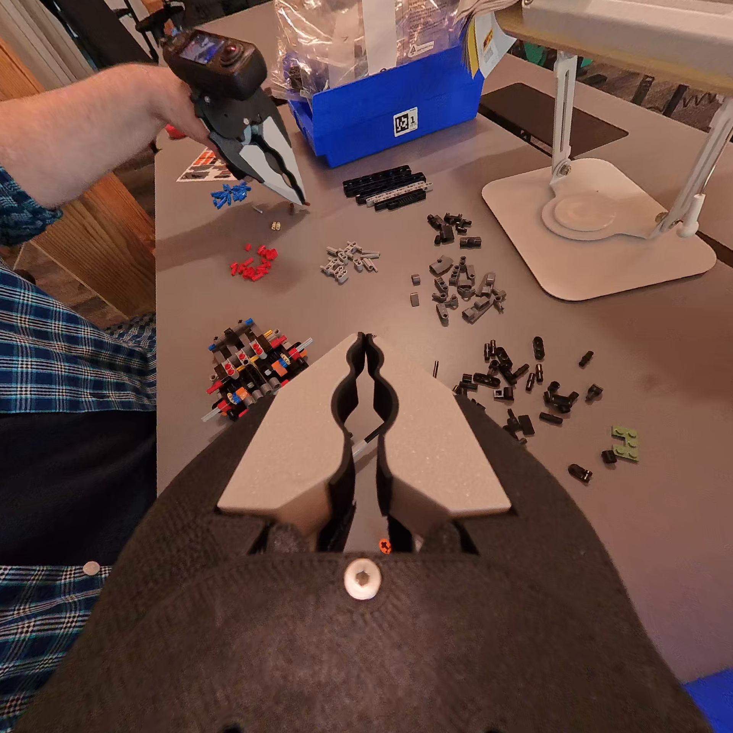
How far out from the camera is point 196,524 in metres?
0.06

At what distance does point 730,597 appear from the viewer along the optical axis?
7.24 inches

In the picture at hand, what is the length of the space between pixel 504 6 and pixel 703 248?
11.77 inches

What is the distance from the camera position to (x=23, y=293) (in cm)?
28.2

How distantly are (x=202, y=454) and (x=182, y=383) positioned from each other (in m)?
0.30

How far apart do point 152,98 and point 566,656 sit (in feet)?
1.78

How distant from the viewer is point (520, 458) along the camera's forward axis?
0.07 m

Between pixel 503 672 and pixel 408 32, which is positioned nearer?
pixel 503 672

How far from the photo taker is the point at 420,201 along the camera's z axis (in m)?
0.43

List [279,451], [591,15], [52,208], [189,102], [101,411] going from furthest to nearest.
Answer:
[52,208], [189,102], [101,411], [591,15], [279,451]

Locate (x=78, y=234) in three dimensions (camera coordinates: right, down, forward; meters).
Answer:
(-0.607, -0.279, 0.649)

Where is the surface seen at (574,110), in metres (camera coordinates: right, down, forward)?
(0.329, -0.404, 0.486)

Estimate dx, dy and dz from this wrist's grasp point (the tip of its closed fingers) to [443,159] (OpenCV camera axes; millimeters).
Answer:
(119, -304, 322)

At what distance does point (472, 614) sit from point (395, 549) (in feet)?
0.66

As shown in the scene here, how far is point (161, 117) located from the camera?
0.37 m

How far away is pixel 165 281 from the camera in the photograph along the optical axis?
0.43 metres

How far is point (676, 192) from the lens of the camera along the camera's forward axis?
0.36m

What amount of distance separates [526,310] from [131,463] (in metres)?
0.41

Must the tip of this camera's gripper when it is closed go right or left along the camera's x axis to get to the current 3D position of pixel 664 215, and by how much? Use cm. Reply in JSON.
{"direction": "right", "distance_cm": 29.7}

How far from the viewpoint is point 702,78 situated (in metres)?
0.19

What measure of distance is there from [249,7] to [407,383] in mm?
2174

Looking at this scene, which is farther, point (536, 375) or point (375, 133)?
point (375, 133)

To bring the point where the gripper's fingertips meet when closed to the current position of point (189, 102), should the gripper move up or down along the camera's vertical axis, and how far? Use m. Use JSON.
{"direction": "up", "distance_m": 0.290}

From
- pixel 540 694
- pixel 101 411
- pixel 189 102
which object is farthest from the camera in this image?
pixel 189 102

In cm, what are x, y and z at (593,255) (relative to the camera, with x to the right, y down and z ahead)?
(24.4, -11.9, 32.9)

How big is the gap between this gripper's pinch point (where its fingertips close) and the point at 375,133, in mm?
487
